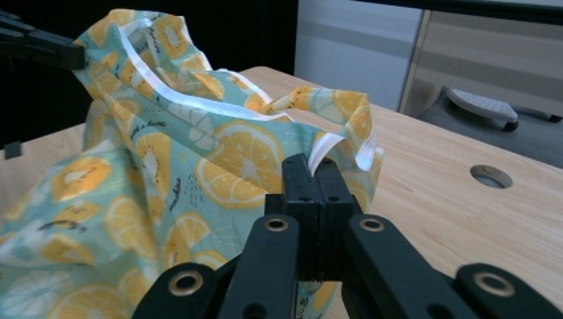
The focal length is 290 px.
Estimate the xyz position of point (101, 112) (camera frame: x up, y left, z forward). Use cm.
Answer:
(4.3, 16.3, 26.1)

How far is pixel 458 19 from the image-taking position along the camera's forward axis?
116.7cm

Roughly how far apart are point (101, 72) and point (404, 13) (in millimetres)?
1362

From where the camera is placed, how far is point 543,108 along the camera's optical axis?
111.8 centimetres

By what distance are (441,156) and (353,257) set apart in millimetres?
418

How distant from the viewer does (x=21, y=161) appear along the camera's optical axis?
0.410 m

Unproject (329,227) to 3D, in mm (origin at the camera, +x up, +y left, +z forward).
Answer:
(-19, -13, 79)

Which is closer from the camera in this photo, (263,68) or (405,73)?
(263,68)

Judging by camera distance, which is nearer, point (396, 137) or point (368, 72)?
point (396, 137)

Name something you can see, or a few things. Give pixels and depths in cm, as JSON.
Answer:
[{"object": "fabric", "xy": [201, 152], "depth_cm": 17.8}]

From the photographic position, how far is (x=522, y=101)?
1152 millimetres

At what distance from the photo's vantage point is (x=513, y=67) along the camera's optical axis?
44.28 inches

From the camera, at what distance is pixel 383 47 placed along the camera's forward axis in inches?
54.68

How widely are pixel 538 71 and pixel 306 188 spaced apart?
1.422m

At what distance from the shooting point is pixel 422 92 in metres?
1.584

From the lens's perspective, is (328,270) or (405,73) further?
(405,73)

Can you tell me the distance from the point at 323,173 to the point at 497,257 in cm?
29.1

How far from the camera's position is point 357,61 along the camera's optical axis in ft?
4.921
